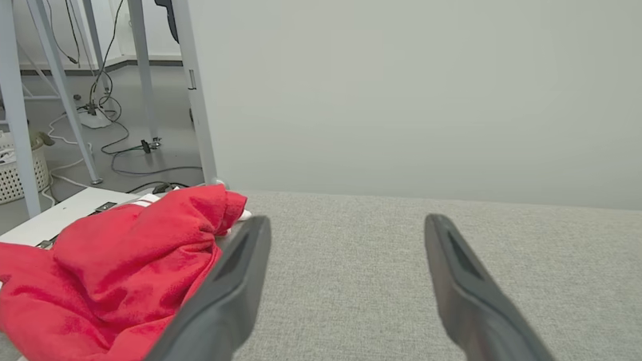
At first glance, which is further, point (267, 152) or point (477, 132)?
point (267, 152)

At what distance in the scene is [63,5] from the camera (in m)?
2.552

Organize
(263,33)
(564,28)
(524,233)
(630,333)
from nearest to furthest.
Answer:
(630,333), (524,233), (564,28), (263,33)

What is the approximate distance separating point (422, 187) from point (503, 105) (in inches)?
7.49

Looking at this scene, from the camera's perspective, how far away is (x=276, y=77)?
0.667 meters

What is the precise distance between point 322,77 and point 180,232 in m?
0.435

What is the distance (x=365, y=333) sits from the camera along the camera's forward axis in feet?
0.902

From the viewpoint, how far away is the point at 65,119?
1.968m

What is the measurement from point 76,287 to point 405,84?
1.712 feet

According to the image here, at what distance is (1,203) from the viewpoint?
4.000 feet

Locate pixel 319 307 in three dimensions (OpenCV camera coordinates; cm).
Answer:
(-0.1, 9.9, 29.8)

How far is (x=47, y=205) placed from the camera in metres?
1.193

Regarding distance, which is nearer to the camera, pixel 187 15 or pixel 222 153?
pixel 187 15

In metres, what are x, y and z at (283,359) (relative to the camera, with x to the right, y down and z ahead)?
(-0.026, 0.123, 0.259)

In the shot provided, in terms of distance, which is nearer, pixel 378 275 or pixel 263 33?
pixel 378 275

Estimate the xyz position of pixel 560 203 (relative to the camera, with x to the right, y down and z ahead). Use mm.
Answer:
(417, 39, 662)

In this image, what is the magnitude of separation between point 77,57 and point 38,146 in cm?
185.3

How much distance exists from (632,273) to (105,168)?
1.571 meters

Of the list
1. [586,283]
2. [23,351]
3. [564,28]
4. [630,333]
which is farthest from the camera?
[564,28]

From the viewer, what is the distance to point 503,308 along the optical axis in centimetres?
7.0

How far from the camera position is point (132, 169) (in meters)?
1.448

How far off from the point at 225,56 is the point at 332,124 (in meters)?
0.212

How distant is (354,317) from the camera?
0.289 meters
